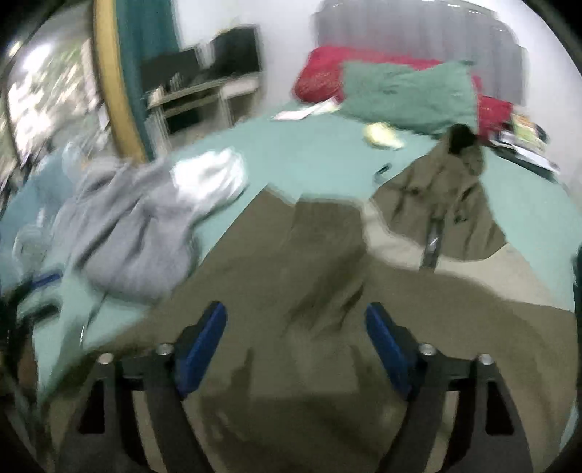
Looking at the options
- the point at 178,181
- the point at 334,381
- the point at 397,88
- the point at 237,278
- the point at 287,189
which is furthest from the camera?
the point at 397,88

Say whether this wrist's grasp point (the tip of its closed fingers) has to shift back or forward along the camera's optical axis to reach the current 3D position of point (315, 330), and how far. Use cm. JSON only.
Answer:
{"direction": "forward", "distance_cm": 6.0}

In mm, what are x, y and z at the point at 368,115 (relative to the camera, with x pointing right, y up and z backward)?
(270, 471, -700)

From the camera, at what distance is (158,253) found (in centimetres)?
21.7

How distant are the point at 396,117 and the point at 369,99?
0.152 metres

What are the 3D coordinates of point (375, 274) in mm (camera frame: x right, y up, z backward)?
(84, -32, -224)

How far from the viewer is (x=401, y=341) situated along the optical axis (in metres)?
0.072

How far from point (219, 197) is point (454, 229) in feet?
1.112

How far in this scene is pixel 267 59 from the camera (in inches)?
49.90

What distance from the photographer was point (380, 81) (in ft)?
2.135

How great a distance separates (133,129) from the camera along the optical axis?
999 millimetres

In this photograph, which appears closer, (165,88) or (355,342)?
(355,342)

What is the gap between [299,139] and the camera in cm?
59.7

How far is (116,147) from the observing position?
103.4 centimetres

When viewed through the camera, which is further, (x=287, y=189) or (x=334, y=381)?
(x=287, y=189)

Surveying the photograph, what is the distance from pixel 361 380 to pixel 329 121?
0.812 metres

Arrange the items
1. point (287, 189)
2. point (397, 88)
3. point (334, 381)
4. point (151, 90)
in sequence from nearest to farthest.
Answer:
point (334, 381), point (287, 189), point (397, 88), point (151, 90)

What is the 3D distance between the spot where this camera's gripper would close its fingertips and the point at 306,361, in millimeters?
71

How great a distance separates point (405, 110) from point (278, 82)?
1199 mm

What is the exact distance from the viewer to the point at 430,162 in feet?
1.078

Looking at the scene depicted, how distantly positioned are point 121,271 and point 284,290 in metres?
0.167

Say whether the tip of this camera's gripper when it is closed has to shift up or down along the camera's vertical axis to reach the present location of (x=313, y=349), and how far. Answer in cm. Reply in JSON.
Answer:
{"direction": "down", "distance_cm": 5.3}

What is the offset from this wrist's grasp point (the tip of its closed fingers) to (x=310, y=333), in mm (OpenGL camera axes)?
(12, -42, -57)

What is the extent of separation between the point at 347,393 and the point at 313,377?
0.099ft

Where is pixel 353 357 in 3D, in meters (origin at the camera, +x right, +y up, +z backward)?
(0.049, -0.094, -0.166)

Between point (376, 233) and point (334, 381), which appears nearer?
point (334, 381)

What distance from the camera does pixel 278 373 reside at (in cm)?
16.1
